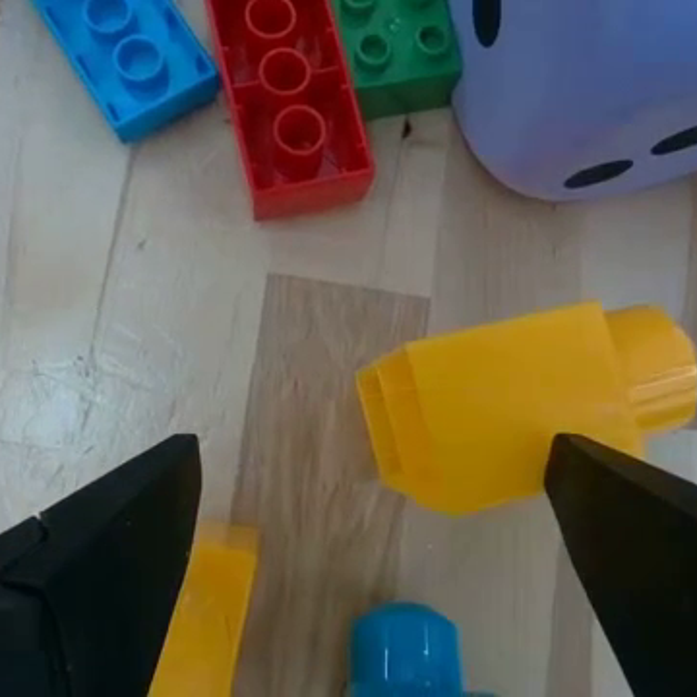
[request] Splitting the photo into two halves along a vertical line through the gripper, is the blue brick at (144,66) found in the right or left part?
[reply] left
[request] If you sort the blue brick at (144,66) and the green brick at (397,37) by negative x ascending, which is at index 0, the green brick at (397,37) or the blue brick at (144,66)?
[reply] the green brick
